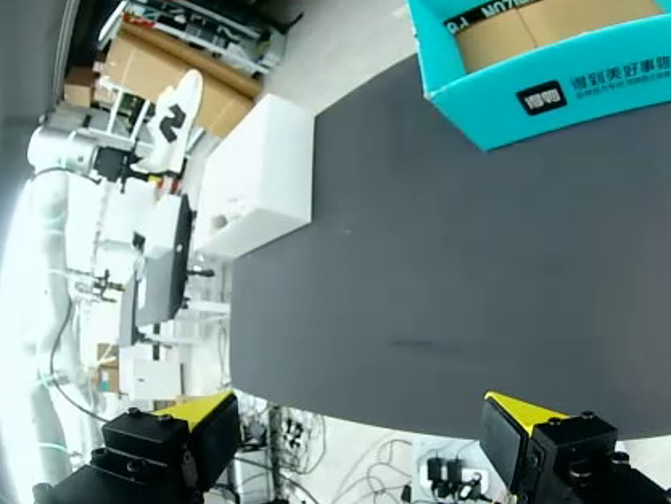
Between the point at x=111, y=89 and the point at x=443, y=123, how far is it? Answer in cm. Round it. ~484 cm
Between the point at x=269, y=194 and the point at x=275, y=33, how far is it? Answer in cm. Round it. ~365 cm
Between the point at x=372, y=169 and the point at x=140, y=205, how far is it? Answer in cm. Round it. ~523 cm
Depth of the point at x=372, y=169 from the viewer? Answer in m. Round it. ~0.64 m
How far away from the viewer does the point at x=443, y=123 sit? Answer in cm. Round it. ~53 cm
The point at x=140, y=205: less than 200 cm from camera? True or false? false
